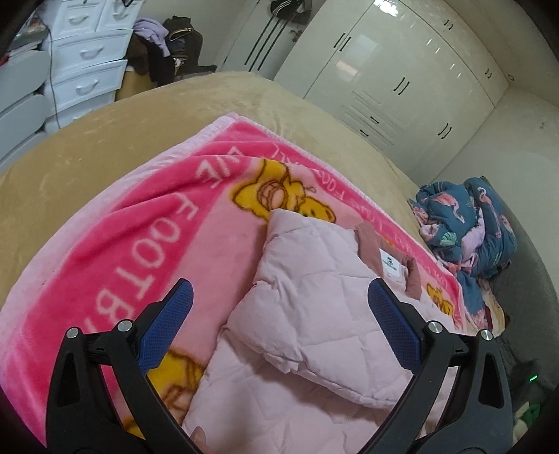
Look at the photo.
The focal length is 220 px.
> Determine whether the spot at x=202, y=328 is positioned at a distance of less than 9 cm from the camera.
No.
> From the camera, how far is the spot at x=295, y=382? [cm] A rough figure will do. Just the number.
18
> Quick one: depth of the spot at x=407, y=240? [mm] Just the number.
627
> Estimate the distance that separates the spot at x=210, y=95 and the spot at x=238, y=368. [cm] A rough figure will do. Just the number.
73
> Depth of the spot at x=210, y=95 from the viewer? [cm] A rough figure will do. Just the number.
60
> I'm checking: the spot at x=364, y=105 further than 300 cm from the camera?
No.
